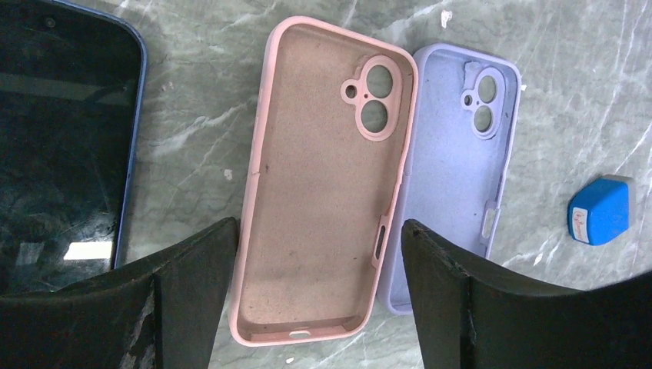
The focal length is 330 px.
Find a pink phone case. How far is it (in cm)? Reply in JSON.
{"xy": [324, 163], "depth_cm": 16.0}
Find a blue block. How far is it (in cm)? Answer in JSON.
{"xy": [600, 207], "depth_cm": 24.6}
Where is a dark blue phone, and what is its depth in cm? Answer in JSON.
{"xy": [73, 55], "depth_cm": 11.1}
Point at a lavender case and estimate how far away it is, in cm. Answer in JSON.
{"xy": [460, 149], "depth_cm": 19.7}
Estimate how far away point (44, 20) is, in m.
0.107
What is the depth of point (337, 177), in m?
0.165
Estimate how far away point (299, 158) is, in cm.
15.5
